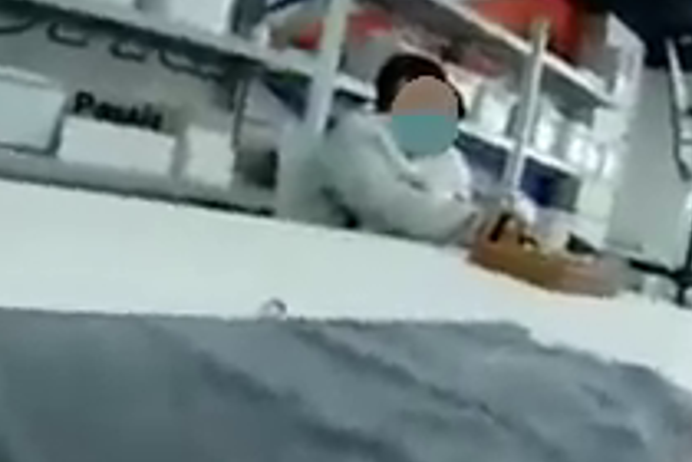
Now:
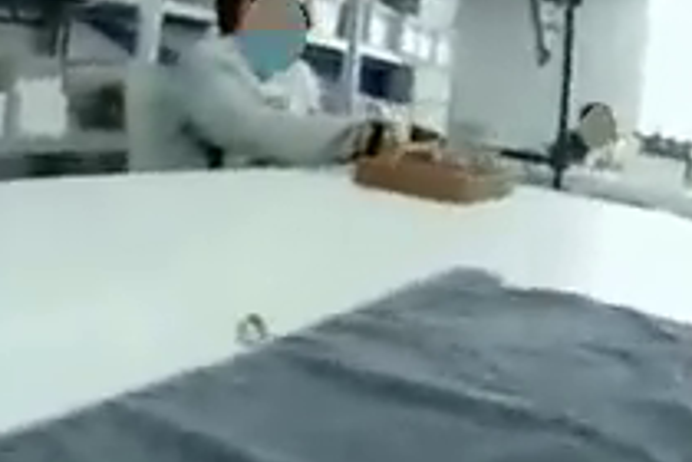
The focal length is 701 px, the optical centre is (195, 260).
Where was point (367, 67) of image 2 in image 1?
[531, 170]
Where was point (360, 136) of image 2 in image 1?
[486, 223]
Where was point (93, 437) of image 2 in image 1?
[113, 330]
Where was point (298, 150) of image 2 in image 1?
[423, 226]
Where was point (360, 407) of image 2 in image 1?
[316, 357]
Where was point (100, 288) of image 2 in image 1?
[172, 268]
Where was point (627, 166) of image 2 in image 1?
out of view
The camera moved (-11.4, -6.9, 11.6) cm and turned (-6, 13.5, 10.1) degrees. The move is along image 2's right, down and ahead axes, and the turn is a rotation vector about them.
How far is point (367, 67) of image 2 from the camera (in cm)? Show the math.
In image 1: (531, 170)
Lens distortion: too large to triangulate
Depth by eye ≈ 479.9 cm
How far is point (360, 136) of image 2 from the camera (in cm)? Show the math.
In image 1: (486, 223)
Lens distortion: too large to triangulate
Depth by eye ≈ 160.4 cm
